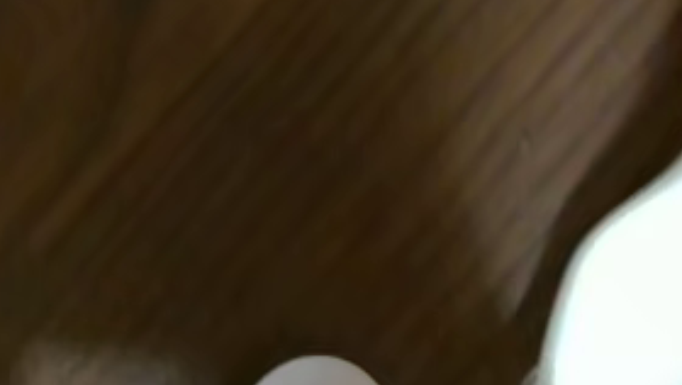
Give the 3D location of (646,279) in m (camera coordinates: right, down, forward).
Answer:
(0.040, 0.011, 0.106)

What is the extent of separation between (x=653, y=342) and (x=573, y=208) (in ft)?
0.068

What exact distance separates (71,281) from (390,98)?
0.051 m

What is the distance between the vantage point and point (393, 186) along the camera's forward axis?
107 mm

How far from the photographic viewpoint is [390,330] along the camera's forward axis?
109 mm

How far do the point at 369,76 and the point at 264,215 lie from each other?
23 millimetres

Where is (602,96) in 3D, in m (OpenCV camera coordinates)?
(0.034, -0.012, 0.106)

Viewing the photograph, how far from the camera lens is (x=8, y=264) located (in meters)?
0.108

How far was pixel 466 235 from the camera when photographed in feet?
0.355

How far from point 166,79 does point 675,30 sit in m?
0.066

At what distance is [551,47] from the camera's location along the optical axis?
0.346 ft

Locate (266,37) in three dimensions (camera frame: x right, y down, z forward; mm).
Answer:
(-10, -20, 105)

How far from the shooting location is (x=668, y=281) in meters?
0.106

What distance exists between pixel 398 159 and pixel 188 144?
28 mm

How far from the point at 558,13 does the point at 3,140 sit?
2.98 inches

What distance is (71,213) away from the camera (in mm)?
107

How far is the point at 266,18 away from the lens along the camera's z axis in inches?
4.12

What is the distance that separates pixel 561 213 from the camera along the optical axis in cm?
10.8
